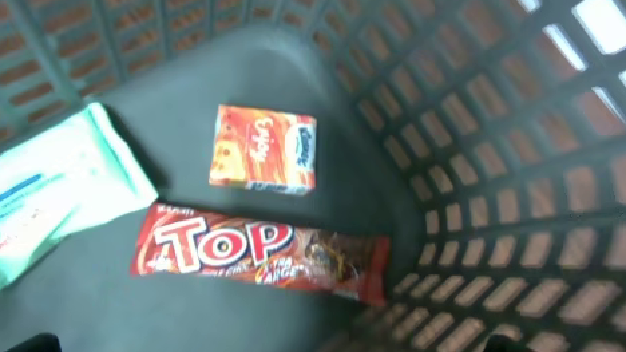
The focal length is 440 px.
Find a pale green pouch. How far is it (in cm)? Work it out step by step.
Pixel: (63, 184)
Opposite edges: (7, 151), (57, 243)
Size in the image = √((57 - 7)² + (243 - 151)²) = 105 px
Physical size ≈ 6.6 cm
Depth = focal length × physical size / size in the image = 440 × 6.6 / 105 = 27.7 cm
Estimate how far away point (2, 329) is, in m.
0.27
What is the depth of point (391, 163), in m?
0.34
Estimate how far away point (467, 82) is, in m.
0.25
